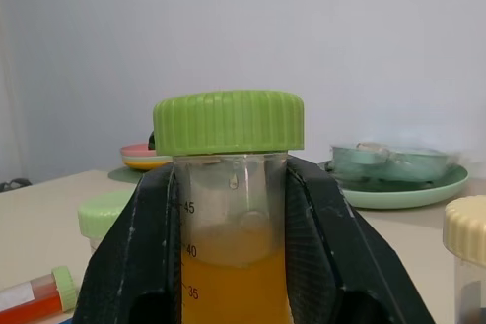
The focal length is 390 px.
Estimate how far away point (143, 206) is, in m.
0.076
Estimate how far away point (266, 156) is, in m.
0.082
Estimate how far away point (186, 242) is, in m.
0.088
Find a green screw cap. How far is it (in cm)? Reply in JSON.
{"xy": [236, 120], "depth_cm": 7.7}
